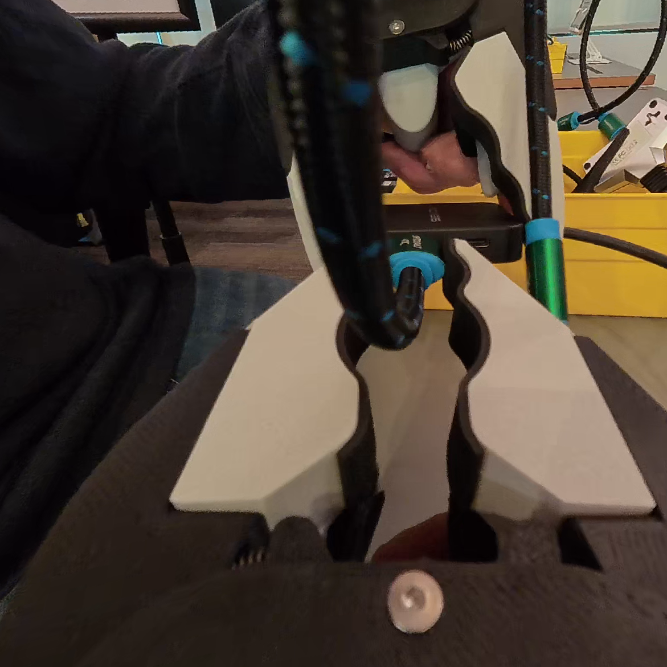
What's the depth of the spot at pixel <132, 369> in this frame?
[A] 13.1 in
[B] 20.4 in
[A]
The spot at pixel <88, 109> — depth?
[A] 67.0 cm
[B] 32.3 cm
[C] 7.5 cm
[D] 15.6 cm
[B]
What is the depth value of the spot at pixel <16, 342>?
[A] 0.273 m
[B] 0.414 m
[A]
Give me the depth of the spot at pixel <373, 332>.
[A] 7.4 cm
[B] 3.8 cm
[A]
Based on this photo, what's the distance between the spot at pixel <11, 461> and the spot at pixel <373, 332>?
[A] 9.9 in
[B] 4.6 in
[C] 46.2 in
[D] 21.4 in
[A]
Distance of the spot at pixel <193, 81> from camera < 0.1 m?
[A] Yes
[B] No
[B]
